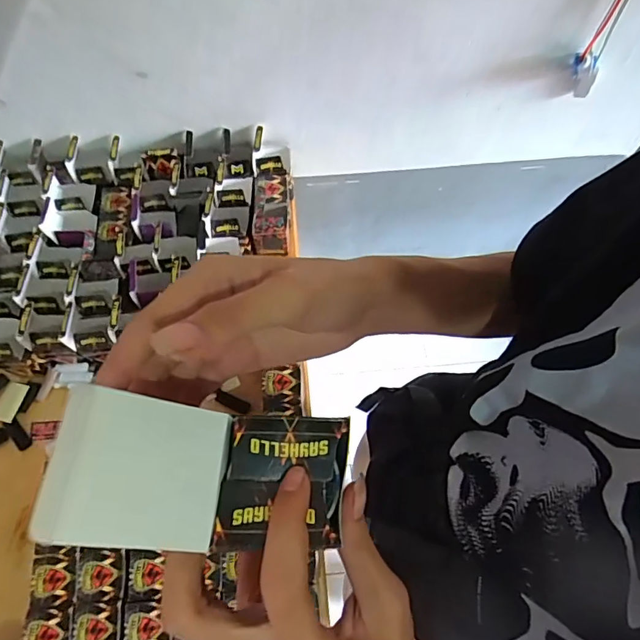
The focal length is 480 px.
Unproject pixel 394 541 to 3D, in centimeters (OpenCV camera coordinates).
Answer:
(8.1, 24.1, 51.1)

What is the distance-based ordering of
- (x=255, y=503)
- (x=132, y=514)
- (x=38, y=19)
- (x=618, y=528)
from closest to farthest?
(x=132, y=514), (x=255, y=503), (x=618, y=528), (x=38, y=19)

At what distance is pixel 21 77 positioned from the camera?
2.421 ft

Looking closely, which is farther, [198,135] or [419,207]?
[419,207]

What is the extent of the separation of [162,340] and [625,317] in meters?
0.235

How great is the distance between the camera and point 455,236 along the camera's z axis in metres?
1.188

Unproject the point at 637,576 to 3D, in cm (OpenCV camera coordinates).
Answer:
(15.9, 12.8, 23.3)

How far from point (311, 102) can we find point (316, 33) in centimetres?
13.6

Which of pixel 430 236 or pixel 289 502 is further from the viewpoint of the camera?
pixel 430 236

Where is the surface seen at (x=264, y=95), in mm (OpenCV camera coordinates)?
(-90, -369, 801)

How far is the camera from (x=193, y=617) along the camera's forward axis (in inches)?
8.00

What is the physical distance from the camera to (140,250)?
0.812 metres

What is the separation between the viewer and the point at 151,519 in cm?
19.7

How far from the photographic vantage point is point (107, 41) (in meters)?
0.704

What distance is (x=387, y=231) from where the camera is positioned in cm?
116.8

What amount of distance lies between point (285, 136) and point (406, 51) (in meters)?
0.255

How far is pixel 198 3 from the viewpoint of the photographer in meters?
0.648

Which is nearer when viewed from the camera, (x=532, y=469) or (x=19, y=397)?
(x=532, y=469)

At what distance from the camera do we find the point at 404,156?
0.947 metres

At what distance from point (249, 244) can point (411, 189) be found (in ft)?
1.307

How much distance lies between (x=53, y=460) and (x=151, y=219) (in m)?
0.729

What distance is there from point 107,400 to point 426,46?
74.8cm

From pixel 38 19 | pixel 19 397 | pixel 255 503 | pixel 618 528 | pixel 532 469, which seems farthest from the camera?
pixel 19 397
